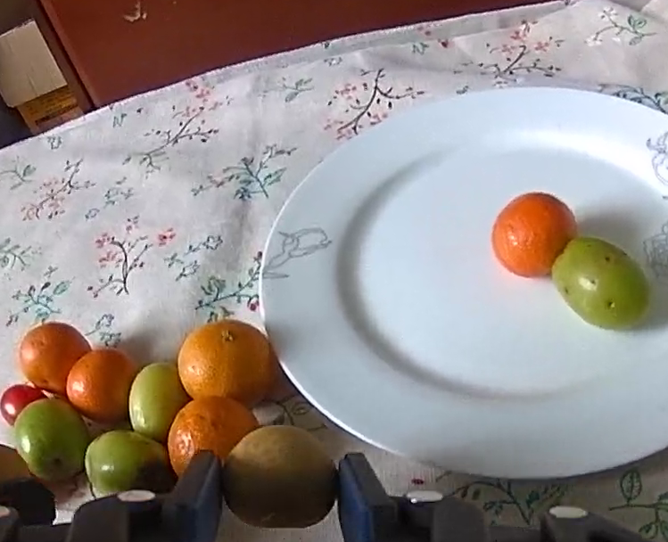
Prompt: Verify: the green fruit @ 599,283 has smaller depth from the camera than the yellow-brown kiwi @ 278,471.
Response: no

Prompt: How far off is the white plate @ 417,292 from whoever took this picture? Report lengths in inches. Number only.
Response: 9.9

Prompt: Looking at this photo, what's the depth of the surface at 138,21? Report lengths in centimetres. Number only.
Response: 39.3

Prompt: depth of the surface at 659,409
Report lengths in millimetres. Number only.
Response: 183

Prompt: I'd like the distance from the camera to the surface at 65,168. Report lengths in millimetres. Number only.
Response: 415

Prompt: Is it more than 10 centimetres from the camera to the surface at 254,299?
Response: yes

